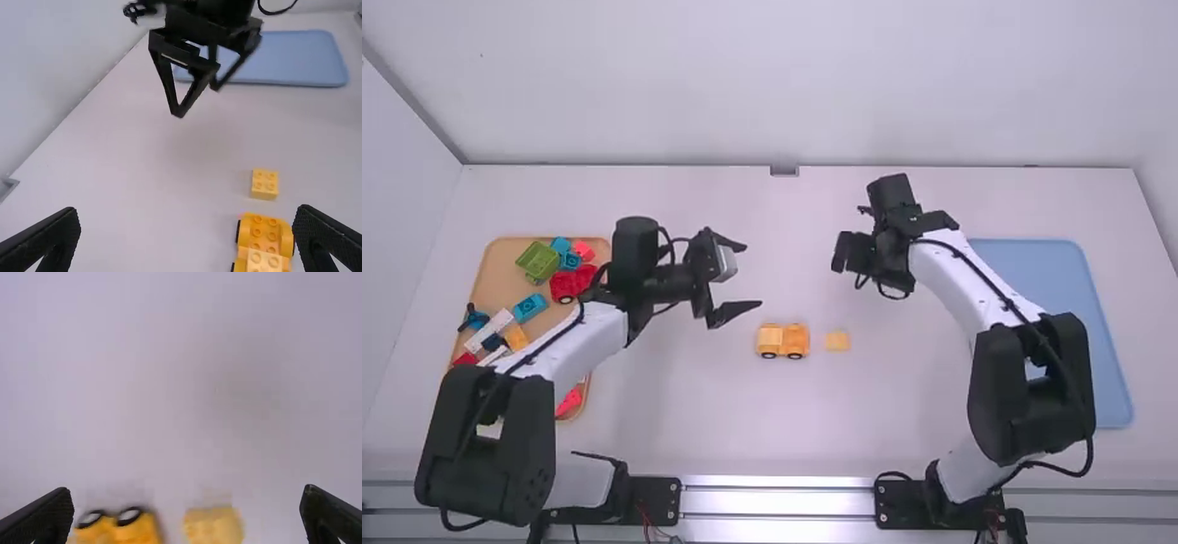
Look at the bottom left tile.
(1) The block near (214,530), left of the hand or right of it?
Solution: right
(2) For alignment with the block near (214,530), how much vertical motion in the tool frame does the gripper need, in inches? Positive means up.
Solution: -4.2
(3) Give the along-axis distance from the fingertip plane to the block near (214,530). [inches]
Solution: 2.7
